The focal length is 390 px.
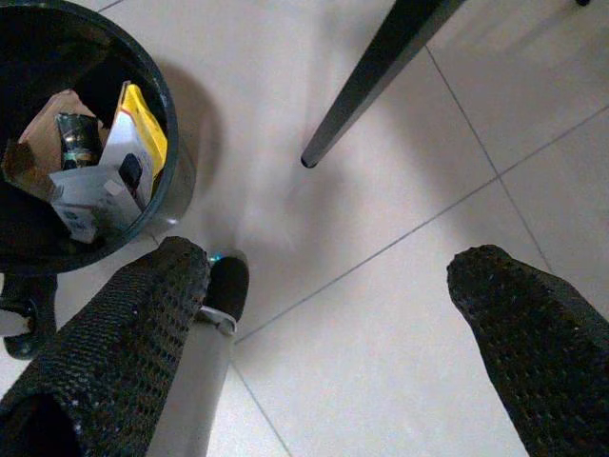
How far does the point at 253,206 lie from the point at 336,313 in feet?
0.72

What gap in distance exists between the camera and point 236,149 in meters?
0.60

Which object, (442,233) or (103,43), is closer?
(103,43)

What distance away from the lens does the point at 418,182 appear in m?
0.64

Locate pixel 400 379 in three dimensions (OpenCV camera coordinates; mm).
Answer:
(164, 256, 646)

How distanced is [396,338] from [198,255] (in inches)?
23.84

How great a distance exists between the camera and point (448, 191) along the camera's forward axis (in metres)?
0.65

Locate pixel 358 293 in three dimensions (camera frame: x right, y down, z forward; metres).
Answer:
(0.091, 0.110, 0.634)

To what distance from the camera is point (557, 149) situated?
2.215 ft

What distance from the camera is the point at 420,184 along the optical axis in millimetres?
641

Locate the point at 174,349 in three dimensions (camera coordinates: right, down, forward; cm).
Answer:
(-2.7, 2.6, 8.1)

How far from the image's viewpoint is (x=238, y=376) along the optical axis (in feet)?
1.99

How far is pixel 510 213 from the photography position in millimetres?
667

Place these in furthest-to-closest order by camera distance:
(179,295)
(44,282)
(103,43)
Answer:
(44,282) > (103,43) > (179,295)

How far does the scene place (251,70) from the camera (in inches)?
23.60

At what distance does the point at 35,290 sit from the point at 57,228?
0.11 metres

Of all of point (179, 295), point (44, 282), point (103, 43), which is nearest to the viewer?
point (179, 295)

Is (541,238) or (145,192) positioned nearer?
(145,192)

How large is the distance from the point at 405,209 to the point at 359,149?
5.03 inches

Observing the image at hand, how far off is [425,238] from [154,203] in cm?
43.8

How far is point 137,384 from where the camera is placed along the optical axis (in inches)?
2.58

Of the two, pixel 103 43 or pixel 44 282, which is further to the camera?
pixel 44 282

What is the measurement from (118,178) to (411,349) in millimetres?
523
